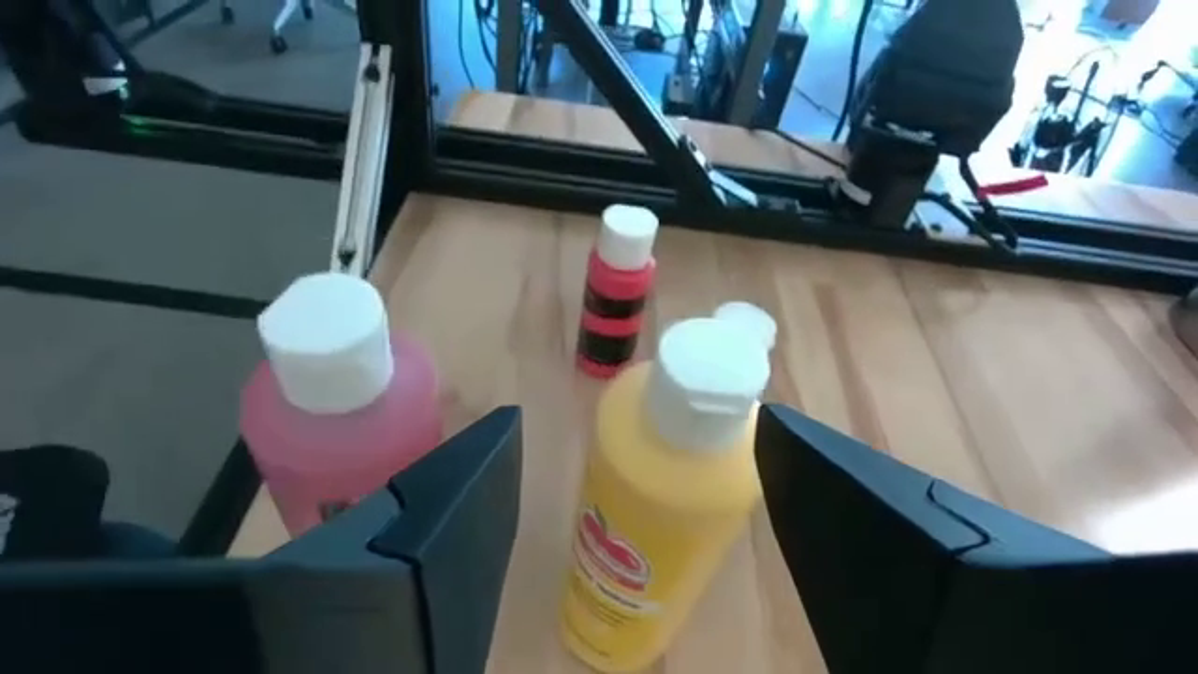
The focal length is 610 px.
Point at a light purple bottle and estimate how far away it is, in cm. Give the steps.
Position in the image: (339, 395)
Endpoints: (245, 438), (411, 340)
Apparent size = √((411 - 245)² + (438 - 340)²) = 193 px
True size ≈ 4.7 cm
Depth = focal length × true size / apparent size = 610 × 4.7 / 193 = 14.9 cm
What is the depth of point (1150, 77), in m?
3.12
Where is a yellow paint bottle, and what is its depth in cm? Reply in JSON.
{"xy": [671, 487], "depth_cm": 15.0}
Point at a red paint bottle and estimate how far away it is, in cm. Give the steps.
Position in the image: (622, 264)
Endpoints: (587, 288), (646, 295)
Apparent size = √((646 - 587)² + (295 - 288)²) = 59 px
True size ≈ 3.0 cm
Depth = focal length × true size / apparent size = 610 × 3.0 / 59 = 31.0 cm
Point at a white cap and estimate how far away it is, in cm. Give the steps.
Position in the image: (322, 326)
Endpoints: (307, 275), (351, 408)
Apparent size = √((351 - 307)² + (408 - 275)²) = 140 px
True size ≈ 3.3 cm
Depth = focal length × true size / apparent size = 610 × 3.3 / 140 = 14.4 cm
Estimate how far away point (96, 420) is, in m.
1.21
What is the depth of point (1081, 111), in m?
1.94
